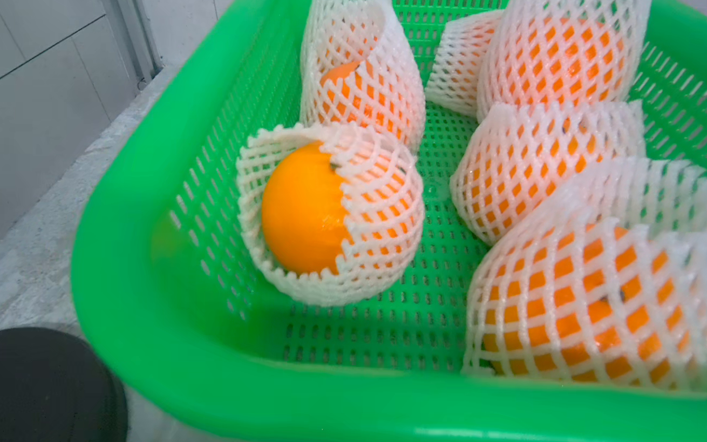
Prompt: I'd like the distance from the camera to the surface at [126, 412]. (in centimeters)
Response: It's roughly 14.6 centimetres from the lens.

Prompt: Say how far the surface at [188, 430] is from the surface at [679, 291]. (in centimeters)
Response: Roughly 17.8 centimetres.

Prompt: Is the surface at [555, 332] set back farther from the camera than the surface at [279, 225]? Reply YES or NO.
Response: NO

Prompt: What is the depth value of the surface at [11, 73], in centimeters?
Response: About 27.2 centimetres from the camera.

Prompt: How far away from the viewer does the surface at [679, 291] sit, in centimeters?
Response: 10.7 centimetres from the camera.

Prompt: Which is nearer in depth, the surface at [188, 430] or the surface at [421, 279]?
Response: The surface at [188, 430], by the look of it.

